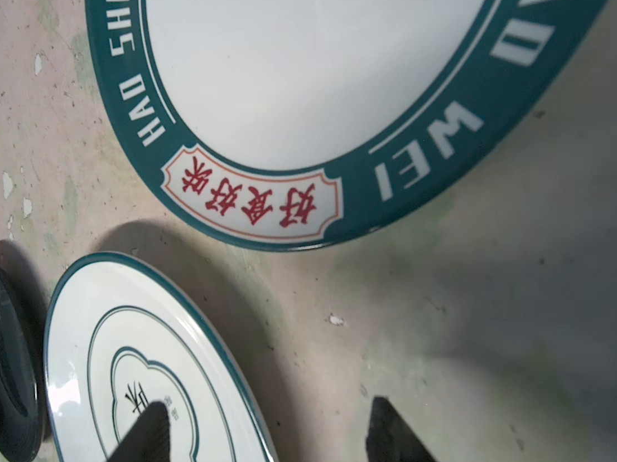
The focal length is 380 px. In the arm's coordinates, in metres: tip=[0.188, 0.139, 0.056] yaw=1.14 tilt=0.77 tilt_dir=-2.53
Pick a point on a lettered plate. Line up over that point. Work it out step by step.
Lettered plate: pixel (337, 13)
Going straight down, the gripper lands at: (342, 349)
Gap right in the image: about 0.000 m
Gap up in the image: about 0.101 m
Image right, in the arm's axes = (cos(yaw), sin(yaw)) = (cos(1.14), sin(1.14)) = (0.418, 0.909)
Image up, in the arm's axes = (-sin(yaw), cos(yaw)) = (-0.909, 0.418)
Move = gap right * image right + gap up * image up = 0.000 * (0.418, 0.909) + 0.101 * (-0.909, 0.418) = (-0.092, 0.042) m
Target = tip + move = (0.188, 0.139) + (-0.092, 0.042) = (0.096, 0.181) m
Length of the move = sqrt((-0.092)^2 + 0.042^2) = 0.101 m
Already lined up (within 0.02 m)? 0.101 >= 0.02, so no
